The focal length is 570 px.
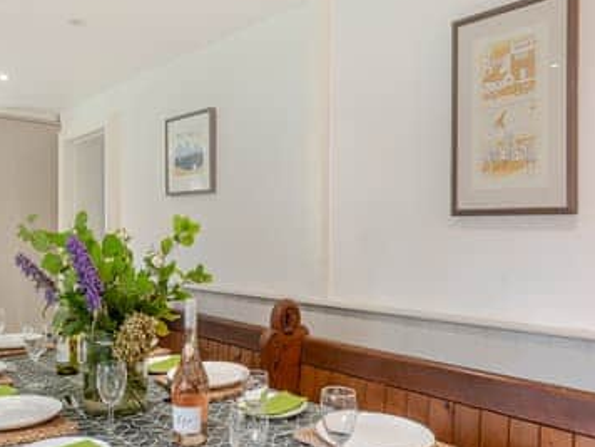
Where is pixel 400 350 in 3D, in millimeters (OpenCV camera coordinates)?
(388, 492, 2214)

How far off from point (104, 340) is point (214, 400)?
0.38 meters

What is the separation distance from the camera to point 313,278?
2545 millimetres

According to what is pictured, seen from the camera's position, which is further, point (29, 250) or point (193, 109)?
point (29, 250)

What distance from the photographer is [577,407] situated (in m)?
1.44

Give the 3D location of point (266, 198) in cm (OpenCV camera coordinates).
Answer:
(-16, -12, 280)

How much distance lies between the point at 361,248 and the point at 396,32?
2.76ft

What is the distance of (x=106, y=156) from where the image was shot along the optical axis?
3.99m

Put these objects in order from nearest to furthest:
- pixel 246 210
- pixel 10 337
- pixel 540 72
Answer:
1. pixel 540 72
2. pixel 10 337
3. pixel 246 210

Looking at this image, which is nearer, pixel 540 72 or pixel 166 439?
pixel 166 439

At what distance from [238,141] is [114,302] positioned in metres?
1.64

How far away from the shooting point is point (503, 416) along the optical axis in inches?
62.2

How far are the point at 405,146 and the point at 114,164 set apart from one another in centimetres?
240

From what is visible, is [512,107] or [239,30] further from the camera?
[239,30]

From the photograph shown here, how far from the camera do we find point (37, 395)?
1.52 meters

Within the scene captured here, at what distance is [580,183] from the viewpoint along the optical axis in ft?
5.90

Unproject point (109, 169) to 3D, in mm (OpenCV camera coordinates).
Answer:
(-1343, -378, 3970)

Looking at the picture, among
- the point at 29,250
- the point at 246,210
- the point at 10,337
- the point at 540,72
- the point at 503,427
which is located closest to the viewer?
the point at 503,427

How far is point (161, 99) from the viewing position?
3.53 metres

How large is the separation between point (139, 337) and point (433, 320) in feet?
3.66

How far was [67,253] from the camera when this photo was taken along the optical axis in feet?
4.56

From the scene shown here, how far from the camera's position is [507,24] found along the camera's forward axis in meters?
1.96

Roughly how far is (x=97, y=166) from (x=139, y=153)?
1202 millimetres
